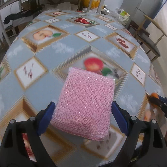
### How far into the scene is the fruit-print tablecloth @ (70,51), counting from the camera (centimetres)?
Around 18.2 centimetres.

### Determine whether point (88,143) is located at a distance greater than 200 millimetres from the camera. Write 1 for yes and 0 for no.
0

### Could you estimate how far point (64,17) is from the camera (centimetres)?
Around 28.5 centimetres.

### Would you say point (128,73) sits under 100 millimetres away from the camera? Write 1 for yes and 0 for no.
0

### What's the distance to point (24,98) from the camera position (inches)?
Around 4.5 inches.

